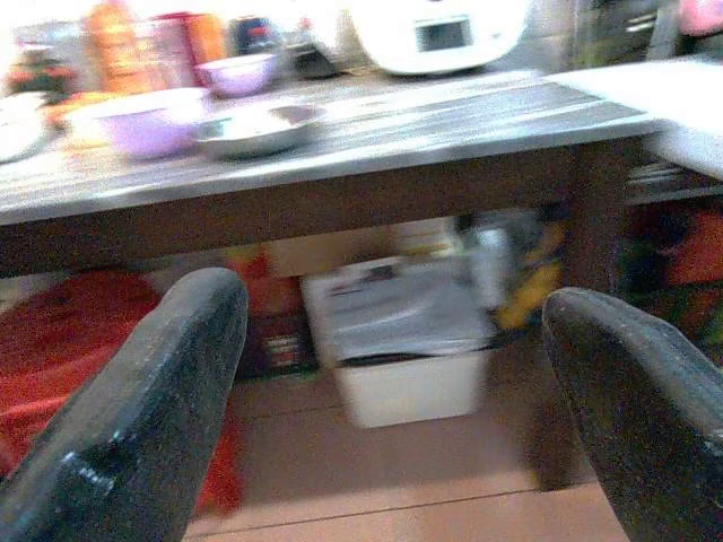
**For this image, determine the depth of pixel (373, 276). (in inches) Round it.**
about 42 in

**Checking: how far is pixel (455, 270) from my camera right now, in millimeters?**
about 1074 mm

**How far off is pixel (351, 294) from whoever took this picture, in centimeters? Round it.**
about 104 cm

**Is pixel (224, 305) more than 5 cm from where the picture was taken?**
yes

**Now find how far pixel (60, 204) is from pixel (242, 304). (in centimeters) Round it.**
about 48 cm

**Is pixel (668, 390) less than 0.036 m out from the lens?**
no

